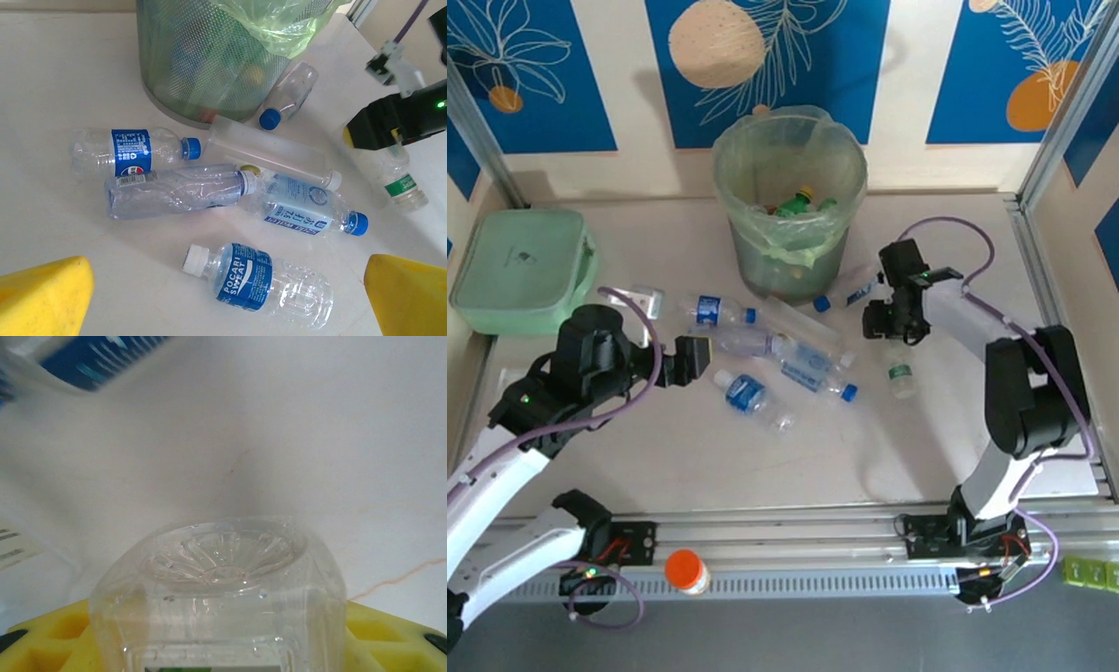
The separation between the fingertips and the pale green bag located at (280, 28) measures 10 inches.
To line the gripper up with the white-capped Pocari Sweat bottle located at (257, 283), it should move 1 inch to the right and 6 inches down.
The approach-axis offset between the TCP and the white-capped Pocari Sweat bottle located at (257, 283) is 5 inches.
